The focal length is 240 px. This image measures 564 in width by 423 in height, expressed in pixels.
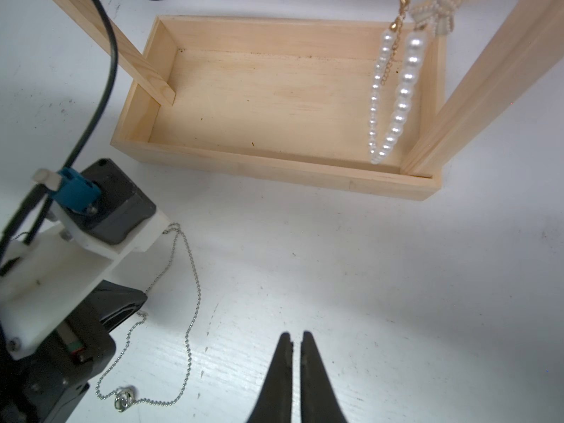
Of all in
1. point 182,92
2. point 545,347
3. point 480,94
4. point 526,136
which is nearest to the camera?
point 480,94

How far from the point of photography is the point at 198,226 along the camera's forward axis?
24.6 centimetres

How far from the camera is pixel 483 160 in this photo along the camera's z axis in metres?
0.216

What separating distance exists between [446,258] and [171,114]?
12.49 inches

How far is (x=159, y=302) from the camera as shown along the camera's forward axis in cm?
23.5

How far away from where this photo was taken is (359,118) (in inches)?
9.53

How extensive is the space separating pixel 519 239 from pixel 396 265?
10.6cm

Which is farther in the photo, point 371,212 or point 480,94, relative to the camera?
point 371,212

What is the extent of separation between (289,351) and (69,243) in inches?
5.64

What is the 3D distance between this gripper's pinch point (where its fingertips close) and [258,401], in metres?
0.034

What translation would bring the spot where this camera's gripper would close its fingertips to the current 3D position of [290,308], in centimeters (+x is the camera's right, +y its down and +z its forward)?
(0.4, 3.2, 11.9)

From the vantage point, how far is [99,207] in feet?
0.433

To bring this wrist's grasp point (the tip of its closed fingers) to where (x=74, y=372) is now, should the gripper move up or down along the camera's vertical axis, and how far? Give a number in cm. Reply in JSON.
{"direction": "down", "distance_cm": 2.8}

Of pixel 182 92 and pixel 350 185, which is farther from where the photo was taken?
pixel 182 92

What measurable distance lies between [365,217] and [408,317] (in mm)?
87

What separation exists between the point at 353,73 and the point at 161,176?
0.235 meters

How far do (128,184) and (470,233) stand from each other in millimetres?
265

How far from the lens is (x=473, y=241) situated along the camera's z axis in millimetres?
203

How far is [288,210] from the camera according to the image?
235mm

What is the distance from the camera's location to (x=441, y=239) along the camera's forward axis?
20.7cm

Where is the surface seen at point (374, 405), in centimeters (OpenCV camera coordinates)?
(7.4, 14.6, 18.9)

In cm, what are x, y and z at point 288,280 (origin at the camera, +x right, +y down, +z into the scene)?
(0.7, 5.9, 22.0)

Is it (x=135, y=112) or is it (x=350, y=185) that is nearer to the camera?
(x=350, y=185)

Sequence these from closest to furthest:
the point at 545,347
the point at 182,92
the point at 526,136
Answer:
the point at 545,347 < the point at 526,136 < the point at 182,92

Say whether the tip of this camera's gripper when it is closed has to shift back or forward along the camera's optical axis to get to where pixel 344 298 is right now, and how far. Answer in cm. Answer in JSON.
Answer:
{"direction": "forward", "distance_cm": 11.4}

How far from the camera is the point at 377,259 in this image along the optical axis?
0.212m

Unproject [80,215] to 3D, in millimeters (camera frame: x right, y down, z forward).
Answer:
(-107, 2, 131)
